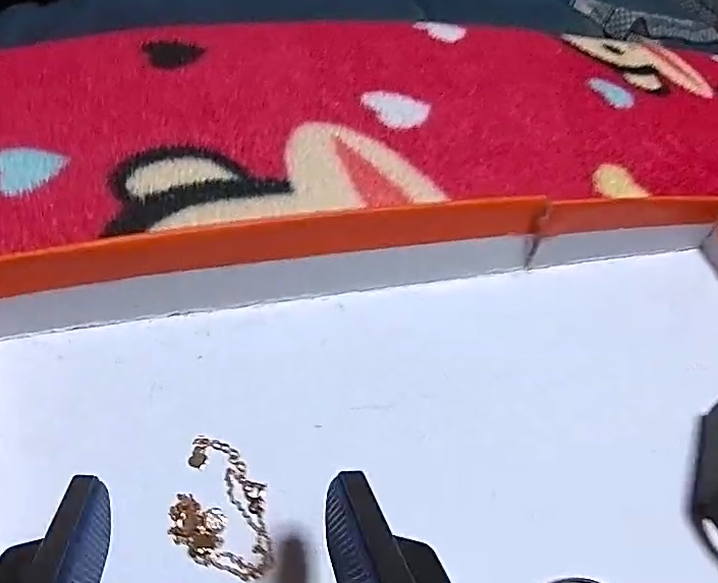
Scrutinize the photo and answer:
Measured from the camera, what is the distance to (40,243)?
19.1cm

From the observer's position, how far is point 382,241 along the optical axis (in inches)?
7.46

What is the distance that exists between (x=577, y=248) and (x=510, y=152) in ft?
0.238

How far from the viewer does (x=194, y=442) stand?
15.3 cm

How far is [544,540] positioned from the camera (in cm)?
15.6

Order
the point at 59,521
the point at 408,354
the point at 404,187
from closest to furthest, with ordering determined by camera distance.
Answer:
1. the point at 59,521
2. the point at 408,354
3. the point at 404,187

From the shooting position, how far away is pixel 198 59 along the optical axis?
0.284 m

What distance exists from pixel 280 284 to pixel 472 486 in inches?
3.14

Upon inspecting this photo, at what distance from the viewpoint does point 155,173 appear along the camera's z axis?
0.732 ft

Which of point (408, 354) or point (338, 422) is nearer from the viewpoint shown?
point (338, 422)

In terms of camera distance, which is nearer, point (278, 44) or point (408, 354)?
point (408, 354)

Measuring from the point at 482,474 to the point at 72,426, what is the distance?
111 millimetres

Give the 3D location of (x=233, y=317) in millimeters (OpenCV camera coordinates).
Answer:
(-36, 8, 181)

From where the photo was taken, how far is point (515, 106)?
0.311 metres

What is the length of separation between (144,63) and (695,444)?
284 mm

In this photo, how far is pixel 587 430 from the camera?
183 mm

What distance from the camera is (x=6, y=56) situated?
0.269 m

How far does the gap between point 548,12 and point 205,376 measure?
4.974 feet

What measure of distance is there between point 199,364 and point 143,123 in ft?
0.414

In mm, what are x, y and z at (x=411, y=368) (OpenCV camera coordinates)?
(16, 22, 183)

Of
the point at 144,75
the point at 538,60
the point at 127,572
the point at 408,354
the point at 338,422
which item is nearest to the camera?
the point at 127,572

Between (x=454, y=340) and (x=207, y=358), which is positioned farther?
(x=454, y=340)

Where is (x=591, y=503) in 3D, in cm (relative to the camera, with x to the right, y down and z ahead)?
(7.0, 5.9, 16.7)
